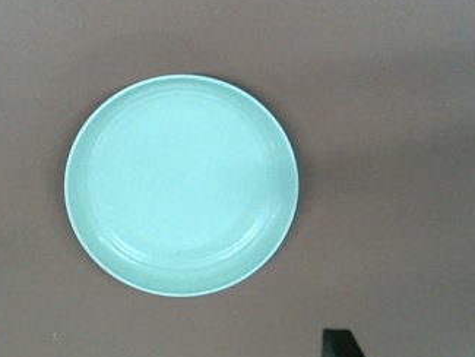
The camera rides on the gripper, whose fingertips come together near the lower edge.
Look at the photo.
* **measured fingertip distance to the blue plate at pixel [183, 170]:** 33 centimetres.
